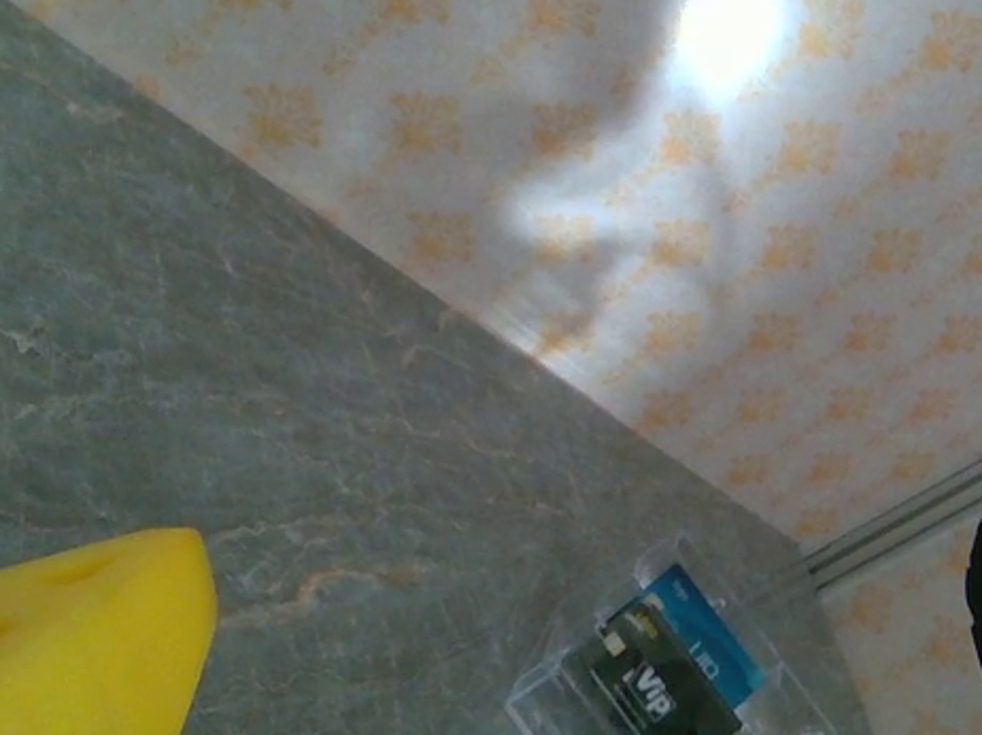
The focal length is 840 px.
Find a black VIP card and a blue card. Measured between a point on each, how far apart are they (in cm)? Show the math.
Black VIP card: at (649, 689), depth ≈ 45.7 cm
Blue card: at (706, 636), depth ≈ 46.7 cm
Difference across the image ≈ 4.1 cm
Depth difference = 46.7 − 45.7 = 1.0 cm
Total distance = √(difference across the image² + depth difference²) = √(4.1² + 1.0²) = 4.2 cm
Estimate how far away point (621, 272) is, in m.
0.68
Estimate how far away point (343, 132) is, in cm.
56.6
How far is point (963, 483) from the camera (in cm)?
90.5
